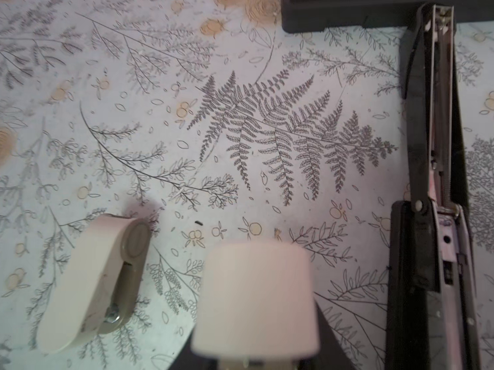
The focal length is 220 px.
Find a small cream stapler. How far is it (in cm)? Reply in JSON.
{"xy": [91, 304], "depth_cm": 11.5}
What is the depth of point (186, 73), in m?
0.194
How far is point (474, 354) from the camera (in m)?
0.102
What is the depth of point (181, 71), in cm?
19.4
